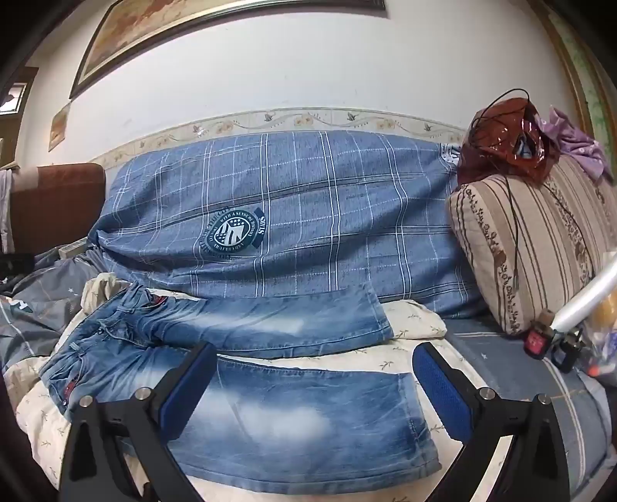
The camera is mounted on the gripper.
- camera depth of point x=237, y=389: 10.5 in
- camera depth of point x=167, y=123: 28.4 in
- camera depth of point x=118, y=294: 17.0 in
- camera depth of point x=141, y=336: 13.0 in
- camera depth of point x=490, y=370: 10.6 in
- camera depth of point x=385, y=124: 28.4 in
